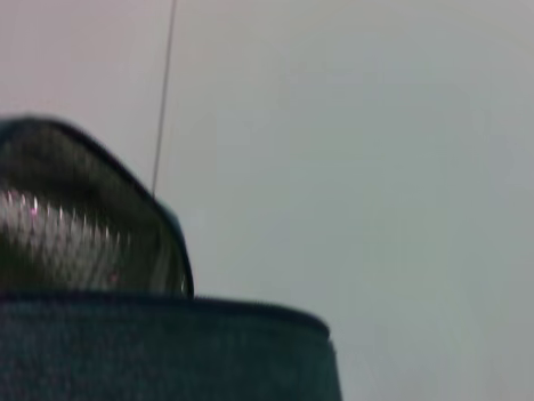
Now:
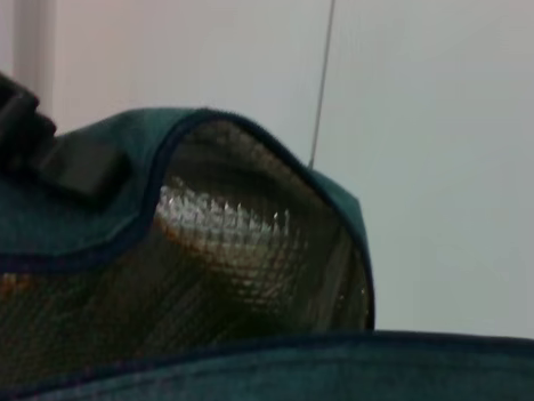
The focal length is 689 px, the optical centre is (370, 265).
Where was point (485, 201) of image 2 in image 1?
[304, 222]
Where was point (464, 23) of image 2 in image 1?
[281, 64]
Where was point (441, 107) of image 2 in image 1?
[264, 139]
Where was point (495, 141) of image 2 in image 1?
[311, 167]
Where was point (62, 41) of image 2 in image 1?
out of view
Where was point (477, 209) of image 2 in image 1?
[298, 229]
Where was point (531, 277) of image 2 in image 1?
[344, 288]
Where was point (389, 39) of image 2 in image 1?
[218, 77]
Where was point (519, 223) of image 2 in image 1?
[333, 240]
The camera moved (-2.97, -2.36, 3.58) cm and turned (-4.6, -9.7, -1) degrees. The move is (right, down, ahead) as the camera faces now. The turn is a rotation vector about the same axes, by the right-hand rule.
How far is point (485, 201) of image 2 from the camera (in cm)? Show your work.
In image 1: (304, 222)
Lens distortion: small
Corrected for the turn = (304, 222) rotated by (4.6, 9.7, 1) degrees = (422, 166)
Parallax in x = 422 - 485 = -63 px
Pixels from centre = 422 - 370 = 52 px
Depth = (focal length * move right - pixels from centre * move ahead) / parallax = (689 * (-2.97) - 52 * 3.58) / (-63) = (-2046.33 - 186.16) / (-63) = -2232.49 / (-63) = 35.4 cm
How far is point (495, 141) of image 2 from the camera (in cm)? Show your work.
In image 1: (311, 167)
Lens distortion: small
Corrected for the turn = (311, 167) rotated by (4.6, 9.7, 1) degrees = (430, 110)
Parallax in x = 430 - 495 = -65 px
Pixels from centre = 430 - 370 = 60 px
Depth = (focal length * move right - pixels from centre * move ahead) / parallax = (689 * (-2.97) - 60 * 3.58) / (-65) = (-2046.33 - 214.8) / (-65) = -2261.13 / (-65) = 34.8 cm
